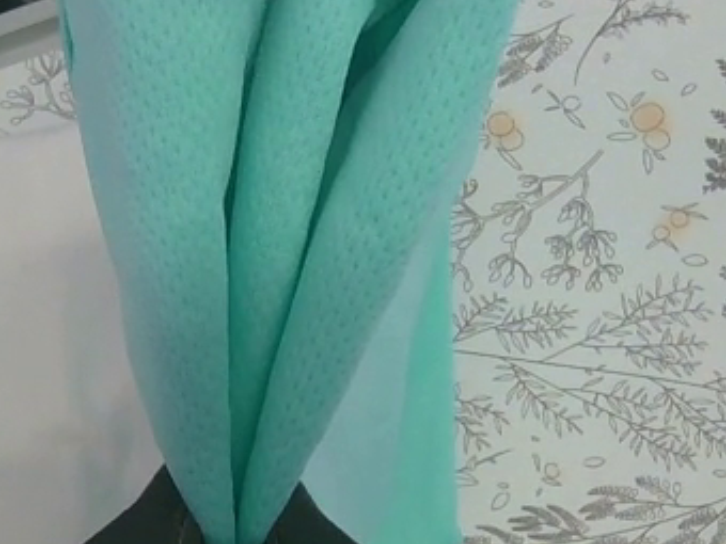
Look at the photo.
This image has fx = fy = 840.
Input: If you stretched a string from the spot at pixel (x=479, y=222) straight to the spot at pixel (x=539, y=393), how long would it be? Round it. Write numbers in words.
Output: Three inches
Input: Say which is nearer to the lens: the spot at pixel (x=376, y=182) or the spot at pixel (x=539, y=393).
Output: The spot at pixel (x=376, y=182)
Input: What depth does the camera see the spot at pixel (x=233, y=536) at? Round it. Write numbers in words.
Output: Four inches
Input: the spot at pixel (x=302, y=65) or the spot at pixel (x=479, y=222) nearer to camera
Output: The spot at pixel (x=302, y=65)
